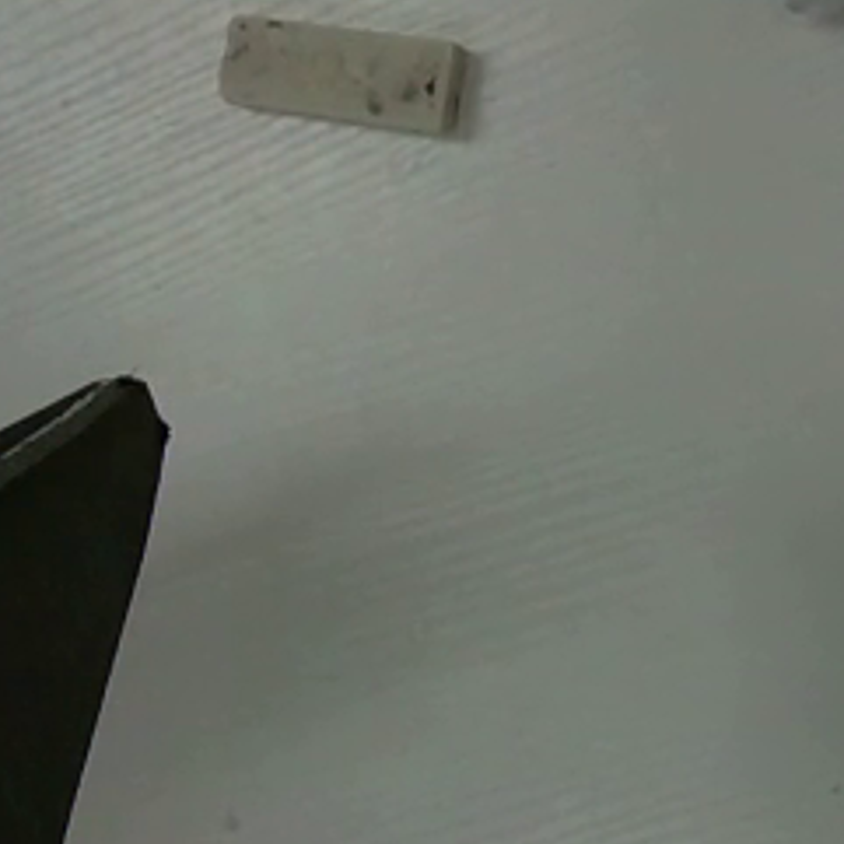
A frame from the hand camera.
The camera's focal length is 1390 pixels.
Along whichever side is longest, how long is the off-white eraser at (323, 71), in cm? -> Maybe 5.5 cm.
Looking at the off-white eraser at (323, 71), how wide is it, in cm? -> Maybe 2.0 cm.
